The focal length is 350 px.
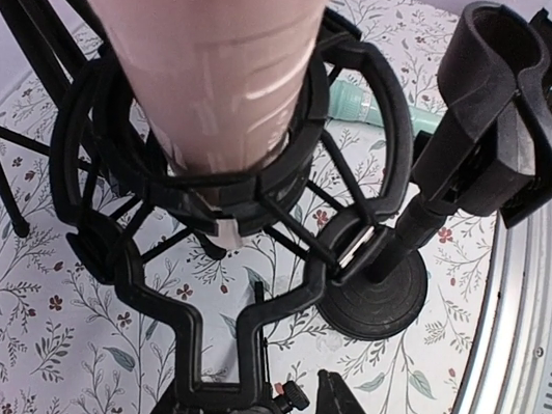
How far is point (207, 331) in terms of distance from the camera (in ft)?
0.945

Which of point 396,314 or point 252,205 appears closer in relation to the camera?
point 252,205

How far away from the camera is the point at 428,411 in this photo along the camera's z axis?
254 mm

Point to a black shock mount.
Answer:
(229,369)

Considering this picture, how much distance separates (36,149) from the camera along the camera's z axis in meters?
0.259

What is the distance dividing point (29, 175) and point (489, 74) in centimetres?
46.0

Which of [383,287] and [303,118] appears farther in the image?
[383,287]

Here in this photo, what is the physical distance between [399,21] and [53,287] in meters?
0.626

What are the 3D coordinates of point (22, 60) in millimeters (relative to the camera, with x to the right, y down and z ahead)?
(-428, -252, 457)

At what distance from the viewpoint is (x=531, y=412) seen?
0.242 metres

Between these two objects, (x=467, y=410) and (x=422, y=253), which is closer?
(x=467, y=410)

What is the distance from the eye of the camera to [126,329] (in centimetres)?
28.5

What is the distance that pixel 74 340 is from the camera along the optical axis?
0.907 feet

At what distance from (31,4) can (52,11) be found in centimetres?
1.3

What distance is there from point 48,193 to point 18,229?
59 millimetres

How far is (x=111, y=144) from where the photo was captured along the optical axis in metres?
0.077

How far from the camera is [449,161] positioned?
0.107 m

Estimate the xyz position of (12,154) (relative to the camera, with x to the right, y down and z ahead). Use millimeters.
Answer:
(-352, -72, 380)

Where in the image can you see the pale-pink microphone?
[223,67]
